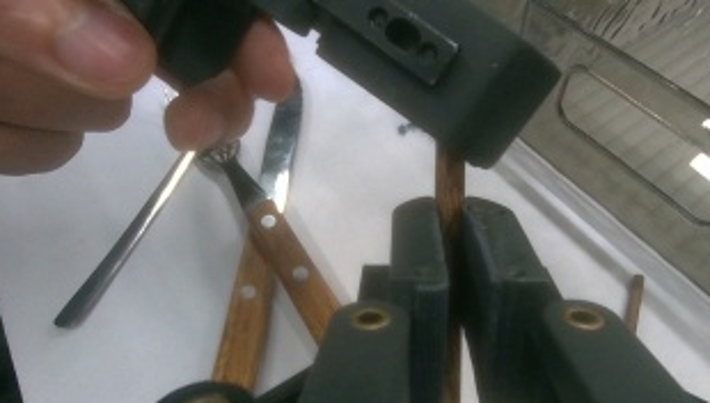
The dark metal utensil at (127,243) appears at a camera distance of 22.9cm.
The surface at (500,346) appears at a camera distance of 7.1cm.
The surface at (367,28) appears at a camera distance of 8.8cm.
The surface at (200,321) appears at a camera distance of 20.5cm.
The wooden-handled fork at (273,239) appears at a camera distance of 20.4cm.
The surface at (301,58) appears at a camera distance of 30.2cm.
